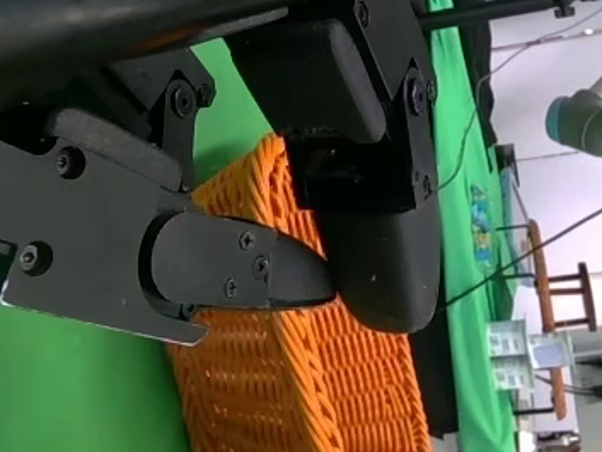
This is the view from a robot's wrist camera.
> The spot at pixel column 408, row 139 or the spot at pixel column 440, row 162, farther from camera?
The spot at pixel column 440, row 162 is more distant.
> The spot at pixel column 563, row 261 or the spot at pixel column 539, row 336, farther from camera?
The spot at pixel column 563, row 261 is more distant.
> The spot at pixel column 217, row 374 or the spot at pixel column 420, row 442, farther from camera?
The spot at pixel column 420, row 442 is more distant.
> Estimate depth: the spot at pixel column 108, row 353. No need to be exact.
About 12 inches from the camera.
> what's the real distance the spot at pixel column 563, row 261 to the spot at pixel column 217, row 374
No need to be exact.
71 inches
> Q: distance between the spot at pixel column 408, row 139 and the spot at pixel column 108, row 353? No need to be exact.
Roughly 8 inches in a straight line.
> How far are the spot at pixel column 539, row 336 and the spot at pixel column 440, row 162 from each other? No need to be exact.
Best guess: 13 inches.
